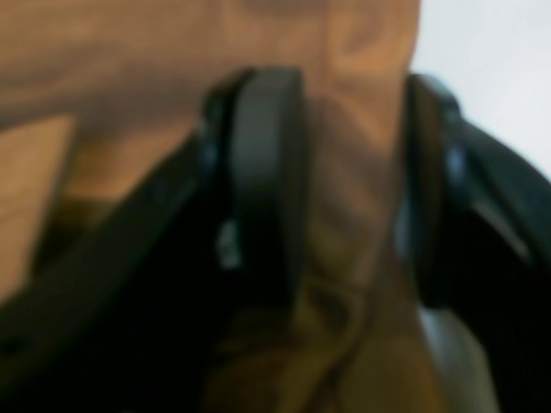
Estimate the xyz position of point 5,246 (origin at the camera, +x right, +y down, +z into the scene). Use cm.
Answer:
(-5.1, 0.7, 11.5)

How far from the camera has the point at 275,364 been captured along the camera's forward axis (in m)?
0.108

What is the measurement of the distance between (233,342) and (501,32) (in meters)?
0.090

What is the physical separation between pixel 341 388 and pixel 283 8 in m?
0.078

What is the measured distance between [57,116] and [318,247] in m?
0.061

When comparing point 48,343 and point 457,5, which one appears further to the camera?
point 457,5

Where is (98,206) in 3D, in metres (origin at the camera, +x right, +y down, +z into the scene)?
(-0.035, 0.000, 0.118)

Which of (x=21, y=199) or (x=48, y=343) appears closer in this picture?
(x=48, y=343)

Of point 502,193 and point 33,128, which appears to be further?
point 33,128

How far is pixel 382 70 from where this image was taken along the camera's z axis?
0.363ft

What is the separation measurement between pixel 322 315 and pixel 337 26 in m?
0.059

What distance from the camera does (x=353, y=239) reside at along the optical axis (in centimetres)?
10.7

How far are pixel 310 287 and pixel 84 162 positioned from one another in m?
0.054

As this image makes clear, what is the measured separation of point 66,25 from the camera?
123mm

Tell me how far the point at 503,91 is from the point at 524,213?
6.1cm

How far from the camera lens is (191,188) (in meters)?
0.084

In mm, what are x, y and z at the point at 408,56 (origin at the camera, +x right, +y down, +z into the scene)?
(28, -32, 112)

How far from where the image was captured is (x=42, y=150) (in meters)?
0.120

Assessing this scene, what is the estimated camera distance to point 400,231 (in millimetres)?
108

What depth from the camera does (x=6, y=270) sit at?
0.373ft

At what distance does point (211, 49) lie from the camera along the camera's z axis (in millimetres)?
119
